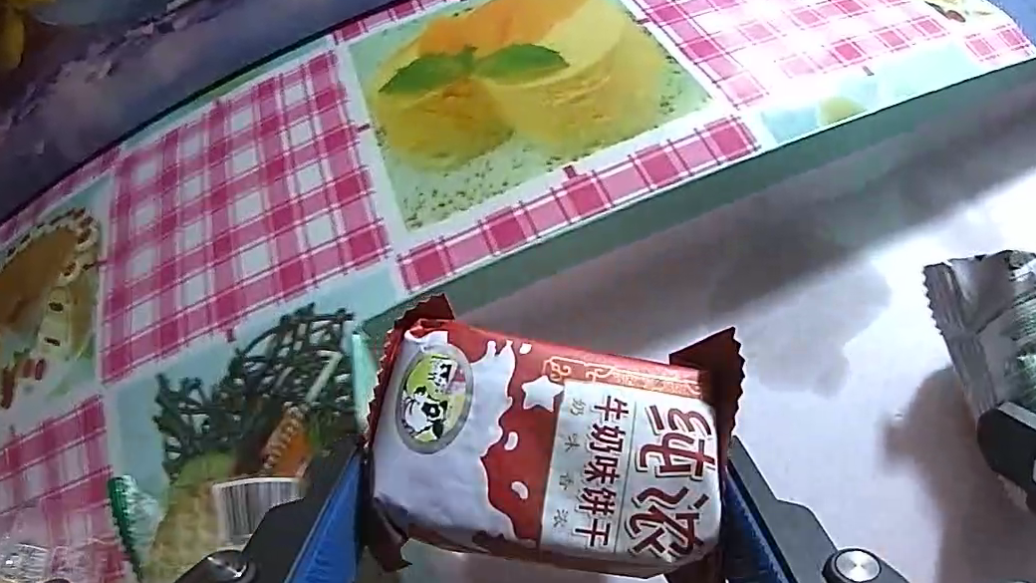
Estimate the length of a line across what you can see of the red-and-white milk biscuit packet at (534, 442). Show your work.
Physical size ~ 6.3 cm
Endpoints: (370, 424), (721, 464)
Apparent size = sqrt((721 - 370)**2 + (464 - 424)**2) = 353 px
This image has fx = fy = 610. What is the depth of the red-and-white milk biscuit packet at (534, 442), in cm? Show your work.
Depth = focal length * physical size / apparent size = 610 * 6.3 / 353 = 10.9 cm
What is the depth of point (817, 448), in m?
0.14
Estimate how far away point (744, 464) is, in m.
0.10
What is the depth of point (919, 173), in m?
0.17
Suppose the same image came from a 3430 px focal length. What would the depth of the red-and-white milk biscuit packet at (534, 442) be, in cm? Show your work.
Depth = focal length * physical size / apparent size = 3430 * 6.3 / 353 = 61.2 cm
